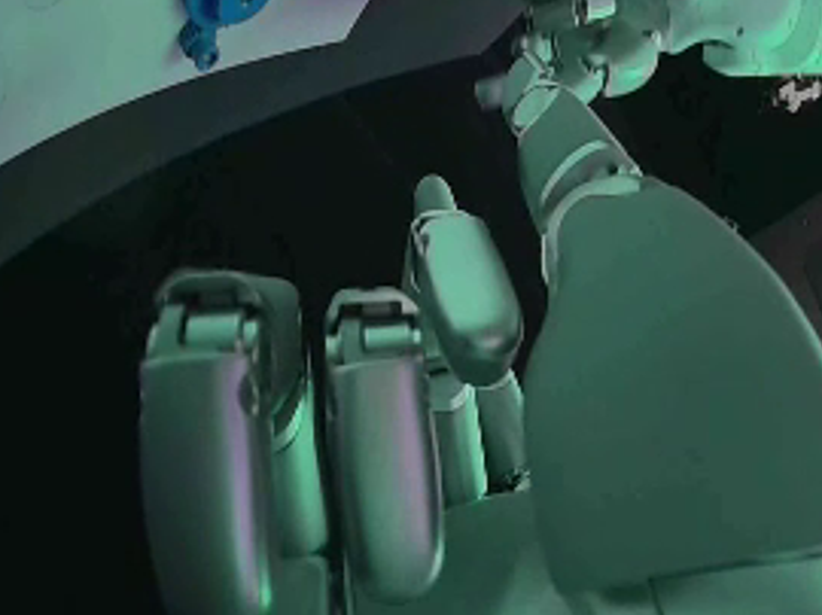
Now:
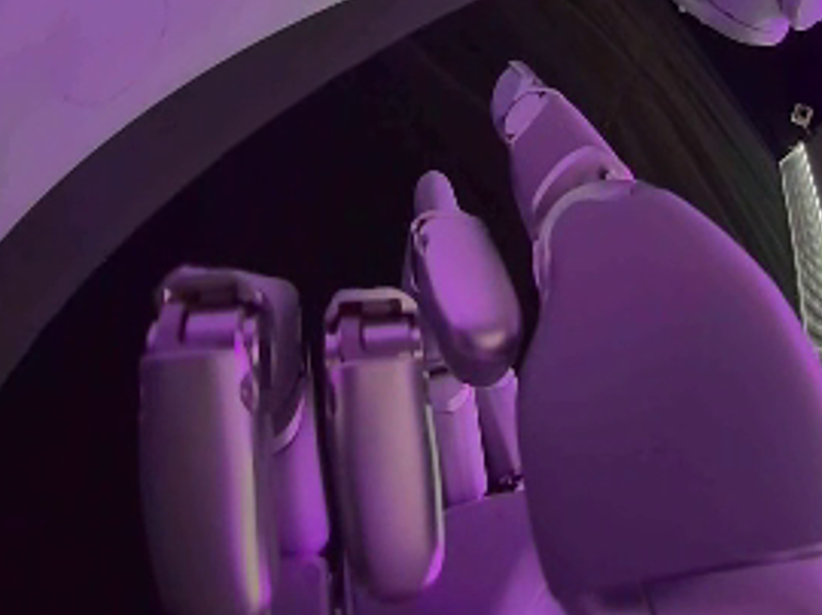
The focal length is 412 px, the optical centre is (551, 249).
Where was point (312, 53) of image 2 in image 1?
[190, 115]
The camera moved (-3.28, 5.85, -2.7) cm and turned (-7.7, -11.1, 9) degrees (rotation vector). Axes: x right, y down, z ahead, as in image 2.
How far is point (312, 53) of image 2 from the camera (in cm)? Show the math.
In image 1: (190, 115)
Lens distortion: too large to triangulate
Depth by eye ≈ 30.2 cm
